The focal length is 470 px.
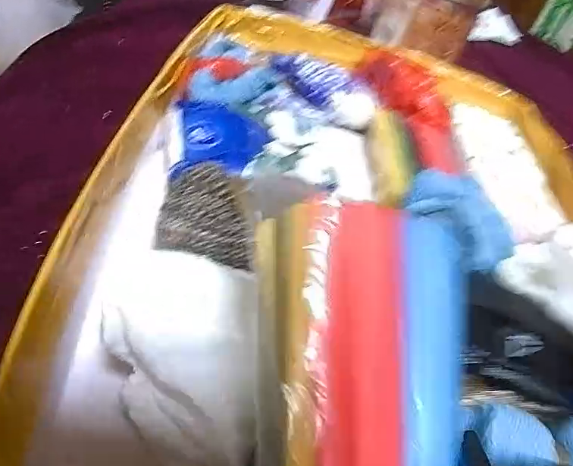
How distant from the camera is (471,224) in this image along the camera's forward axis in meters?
0.165

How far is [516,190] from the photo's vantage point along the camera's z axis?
0.762ft

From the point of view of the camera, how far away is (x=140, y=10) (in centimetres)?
32.4

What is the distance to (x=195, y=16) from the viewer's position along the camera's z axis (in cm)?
33.9

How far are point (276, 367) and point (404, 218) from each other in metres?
0.043

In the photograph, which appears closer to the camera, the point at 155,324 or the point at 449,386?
the point at 449,386

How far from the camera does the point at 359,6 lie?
399 mm

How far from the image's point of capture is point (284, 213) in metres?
0.103

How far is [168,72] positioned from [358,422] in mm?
176

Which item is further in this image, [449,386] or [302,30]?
[302,30]

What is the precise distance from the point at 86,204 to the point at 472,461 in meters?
0.141

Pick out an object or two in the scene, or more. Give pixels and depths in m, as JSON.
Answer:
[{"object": "sponge pack", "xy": [368, 389], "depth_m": 0.087}]

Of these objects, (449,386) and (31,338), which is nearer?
(449,386)

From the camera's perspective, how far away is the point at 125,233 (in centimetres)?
18.0

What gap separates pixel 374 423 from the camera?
0.278 ft

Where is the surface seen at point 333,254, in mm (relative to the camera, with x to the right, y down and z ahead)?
(10, 4, 96)

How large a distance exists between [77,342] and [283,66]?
0.184m

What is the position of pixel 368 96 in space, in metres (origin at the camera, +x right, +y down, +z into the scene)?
(0.045, -0.080, 0.259)
